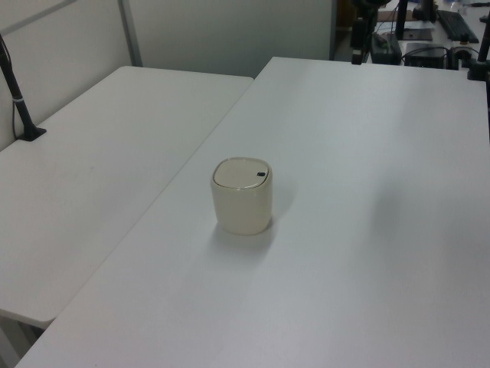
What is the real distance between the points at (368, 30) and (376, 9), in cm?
8.9
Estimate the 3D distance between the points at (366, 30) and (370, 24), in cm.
1.6
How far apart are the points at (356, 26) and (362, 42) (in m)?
0.034
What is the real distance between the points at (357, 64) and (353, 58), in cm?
1.8
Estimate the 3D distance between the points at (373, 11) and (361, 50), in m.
0.087
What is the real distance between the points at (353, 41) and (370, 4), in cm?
7.6
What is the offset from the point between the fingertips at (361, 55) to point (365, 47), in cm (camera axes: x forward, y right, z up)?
2.9, 1.6, 2.7
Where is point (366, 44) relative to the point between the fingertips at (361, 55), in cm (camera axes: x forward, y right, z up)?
2.4, 1.6, 3.3
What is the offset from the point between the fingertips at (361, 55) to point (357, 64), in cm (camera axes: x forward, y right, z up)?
-3.6, -1.7, -2.8
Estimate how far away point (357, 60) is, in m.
0.996
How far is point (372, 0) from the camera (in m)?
0.935
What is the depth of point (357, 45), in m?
0.960
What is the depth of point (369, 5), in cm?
94.1
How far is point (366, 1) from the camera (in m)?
0.937
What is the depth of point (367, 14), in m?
0.952
